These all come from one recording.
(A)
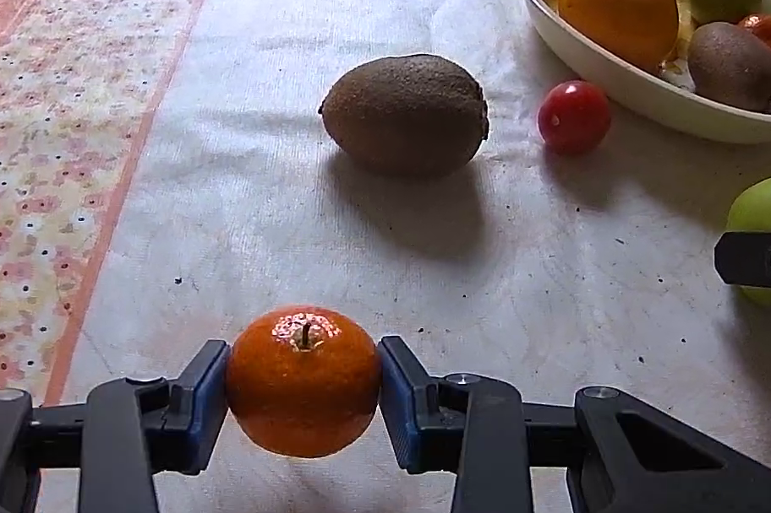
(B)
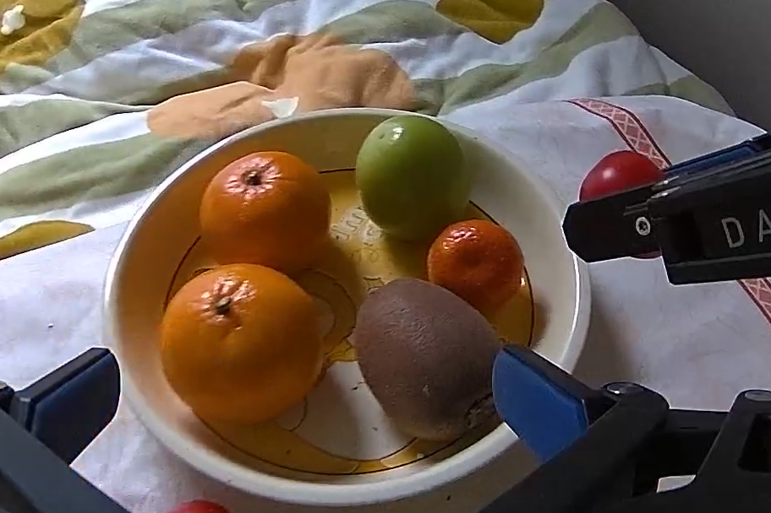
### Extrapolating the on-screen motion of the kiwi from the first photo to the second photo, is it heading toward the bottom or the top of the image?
The bottom

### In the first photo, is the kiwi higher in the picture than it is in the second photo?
Yes

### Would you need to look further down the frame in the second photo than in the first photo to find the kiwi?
Yes

